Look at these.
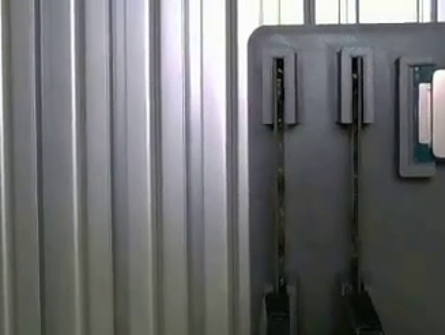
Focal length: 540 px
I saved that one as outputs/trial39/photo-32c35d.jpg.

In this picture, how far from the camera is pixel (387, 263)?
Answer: 26.0 cm.
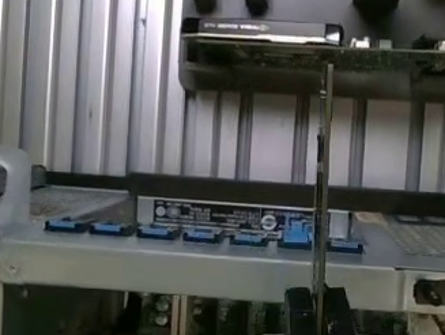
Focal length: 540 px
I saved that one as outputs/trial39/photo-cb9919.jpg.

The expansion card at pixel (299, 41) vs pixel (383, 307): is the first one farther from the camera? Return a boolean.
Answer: True
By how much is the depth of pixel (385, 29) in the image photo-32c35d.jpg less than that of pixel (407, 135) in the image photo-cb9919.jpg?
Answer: 10.4 cm.
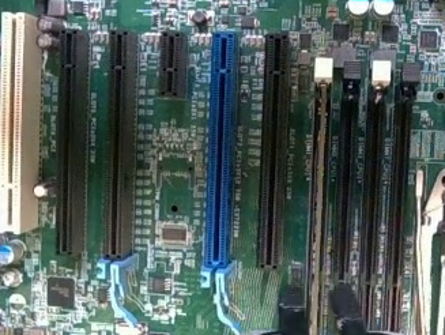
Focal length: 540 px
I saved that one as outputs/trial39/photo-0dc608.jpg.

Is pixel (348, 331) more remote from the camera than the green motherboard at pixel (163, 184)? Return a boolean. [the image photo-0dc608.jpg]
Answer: False
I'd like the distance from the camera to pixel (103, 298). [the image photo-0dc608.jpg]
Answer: 22.7 cm.
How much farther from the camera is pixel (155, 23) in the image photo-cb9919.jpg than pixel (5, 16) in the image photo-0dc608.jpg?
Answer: 16.9 cm.
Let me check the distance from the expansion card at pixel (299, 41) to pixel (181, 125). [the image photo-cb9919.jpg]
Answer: 12.4 cm.
